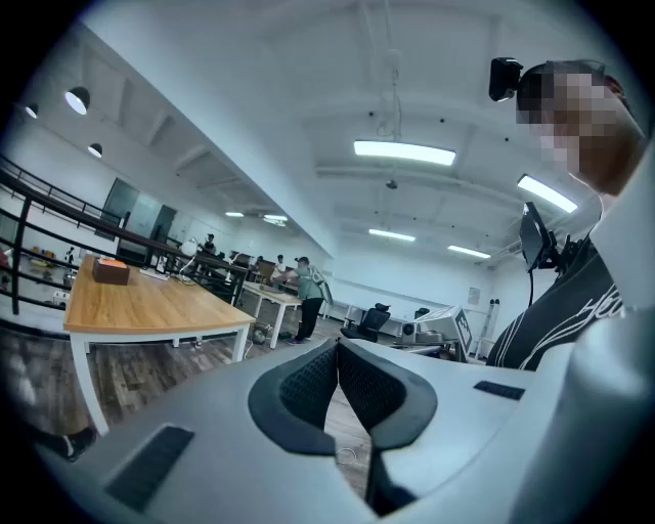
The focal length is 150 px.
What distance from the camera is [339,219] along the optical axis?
4993 mm

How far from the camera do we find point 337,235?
18.132 ft

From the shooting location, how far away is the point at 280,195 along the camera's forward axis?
2.473 meters

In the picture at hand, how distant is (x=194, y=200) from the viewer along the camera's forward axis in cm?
471.0

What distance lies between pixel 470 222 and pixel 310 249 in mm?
5130

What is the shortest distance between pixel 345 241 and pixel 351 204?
5.446 feet

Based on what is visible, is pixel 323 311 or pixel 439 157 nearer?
pixel 439 157

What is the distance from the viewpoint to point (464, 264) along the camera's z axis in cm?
438.0

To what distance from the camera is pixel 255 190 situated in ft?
6.943

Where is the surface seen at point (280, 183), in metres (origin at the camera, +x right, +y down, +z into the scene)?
(-0.895, -1.351, 2.421)

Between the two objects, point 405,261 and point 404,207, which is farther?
point 405,261

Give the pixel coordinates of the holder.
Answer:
(112,270)

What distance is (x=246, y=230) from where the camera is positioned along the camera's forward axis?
6379 millimetres

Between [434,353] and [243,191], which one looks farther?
[243,191]

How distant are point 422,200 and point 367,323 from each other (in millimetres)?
2986

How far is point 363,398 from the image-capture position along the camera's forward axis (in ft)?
0.241

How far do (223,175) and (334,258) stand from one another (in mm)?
4766

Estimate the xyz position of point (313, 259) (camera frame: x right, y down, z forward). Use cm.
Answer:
(-72.0, -10.3, 571.1)
